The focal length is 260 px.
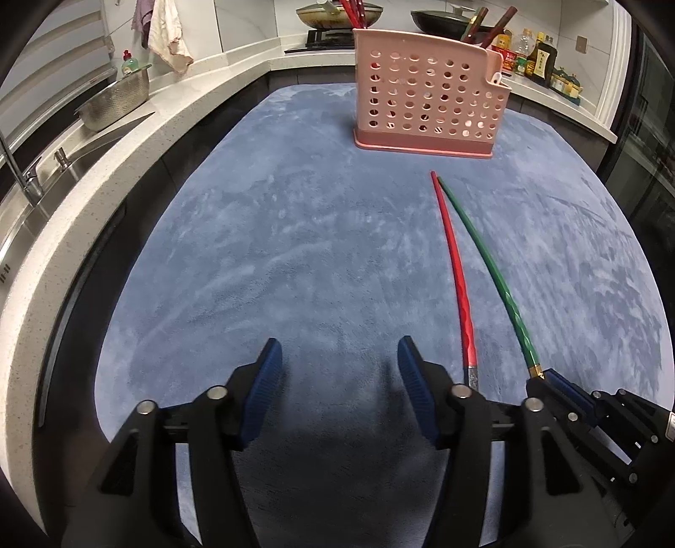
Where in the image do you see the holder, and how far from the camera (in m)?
(426, 96), 0.221 m

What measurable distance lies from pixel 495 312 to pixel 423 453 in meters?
0.110

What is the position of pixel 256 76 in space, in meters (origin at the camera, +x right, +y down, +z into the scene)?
(-0.212, -0.513, 0.507)

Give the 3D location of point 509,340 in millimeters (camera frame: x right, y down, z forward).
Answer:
(122, 47, 151)

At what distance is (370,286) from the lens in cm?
18.1

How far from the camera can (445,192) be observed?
23.6cm

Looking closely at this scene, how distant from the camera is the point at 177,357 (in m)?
0.155

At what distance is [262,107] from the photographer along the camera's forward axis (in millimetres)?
389

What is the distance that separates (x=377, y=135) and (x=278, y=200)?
14.1 cm

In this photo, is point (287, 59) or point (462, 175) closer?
point (462, 175)

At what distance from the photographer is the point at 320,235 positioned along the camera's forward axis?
208 millimetres

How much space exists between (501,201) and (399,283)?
0.163 meters

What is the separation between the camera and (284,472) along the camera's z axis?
0.377 feet

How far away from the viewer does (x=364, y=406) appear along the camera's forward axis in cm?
13.7

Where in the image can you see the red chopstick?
(457, 269)

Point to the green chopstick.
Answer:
(491, 266)

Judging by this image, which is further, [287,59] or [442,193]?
[287,59]

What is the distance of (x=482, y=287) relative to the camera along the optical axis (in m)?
0.176

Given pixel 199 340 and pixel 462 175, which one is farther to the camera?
pixel 462 175

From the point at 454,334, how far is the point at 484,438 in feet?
0.366

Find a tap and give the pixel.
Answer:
(25, 178)

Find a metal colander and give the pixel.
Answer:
(114, 99)
